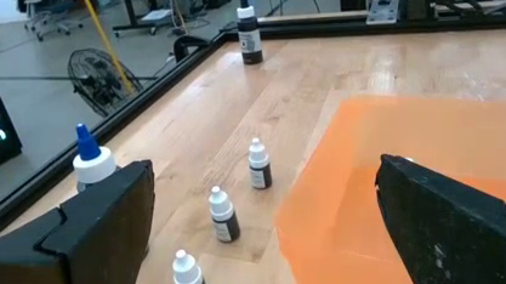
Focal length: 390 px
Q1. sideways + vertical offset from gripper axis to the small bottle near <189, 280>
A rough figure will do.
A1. Move the gripper 3 centimetres left and 14 centimetres down.

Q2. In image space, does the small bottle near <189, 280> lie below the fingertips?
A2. Yes.

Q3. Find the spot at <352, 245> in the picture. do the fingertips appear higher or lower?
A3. In the picture, the fingertips appear higher than the spot at <352, 245>.

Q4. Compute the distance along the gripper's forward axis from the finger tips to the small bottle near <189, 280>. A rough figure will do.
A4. 10 centimetres forward.

